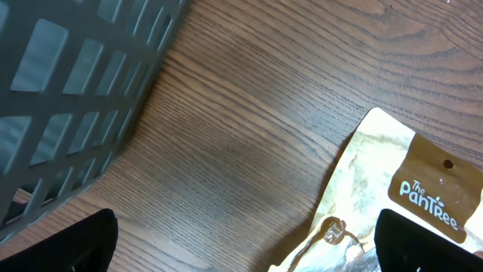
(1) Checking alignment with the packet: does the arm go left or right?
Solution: For the packet, it's right.
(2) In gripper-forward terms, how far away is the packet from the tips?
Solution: 3.8 in in the pointing direction.
